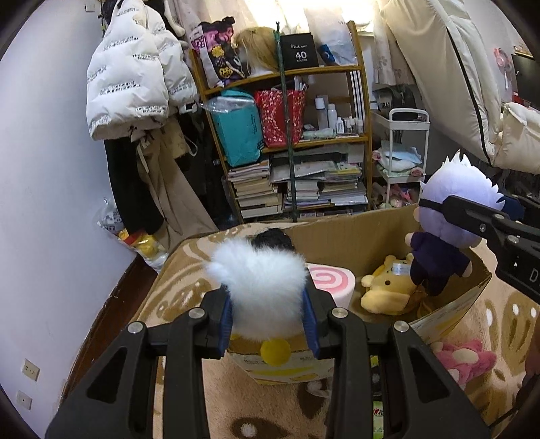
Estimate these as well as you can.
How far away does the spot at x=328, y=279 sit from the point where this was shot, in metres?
Close to 0.227 metres.
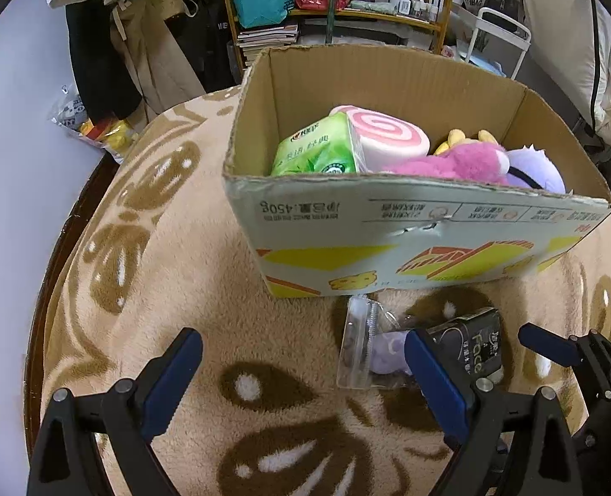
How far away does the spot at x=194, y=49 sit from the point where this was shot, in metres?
Close to 0.654 metres.
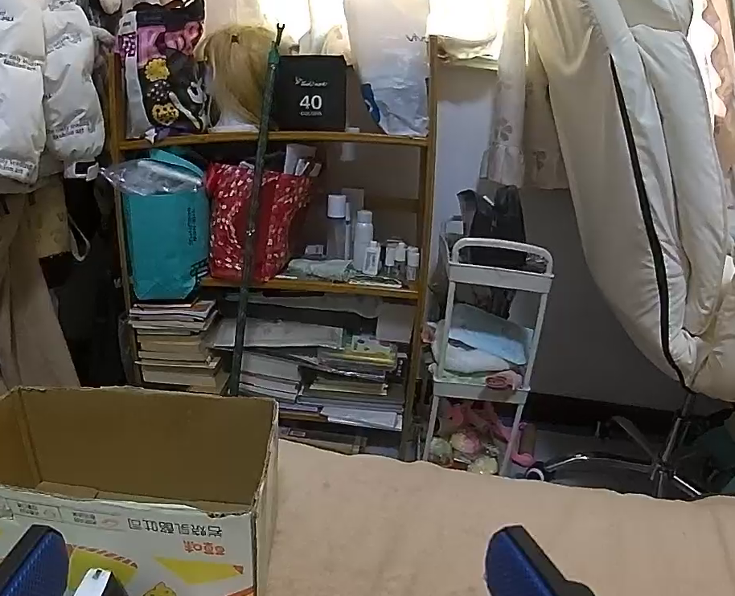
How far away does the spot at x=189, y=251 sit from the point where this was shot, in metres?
Close to 1.023 metres.
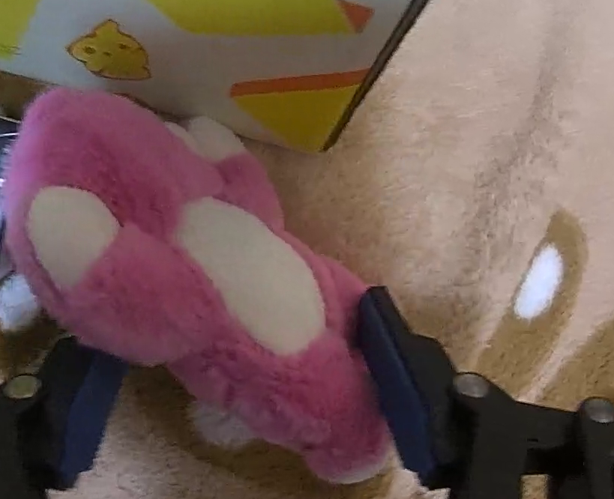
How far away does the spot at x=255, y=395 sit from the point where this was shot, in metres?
Close to 0.094 metres.
